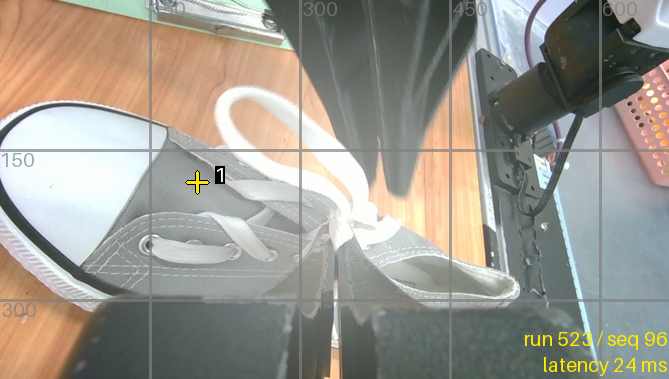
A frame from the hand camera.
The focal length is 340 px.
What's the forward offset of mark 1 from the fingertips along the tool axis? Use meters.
approx. 0.017 metres
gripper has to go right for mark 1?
no
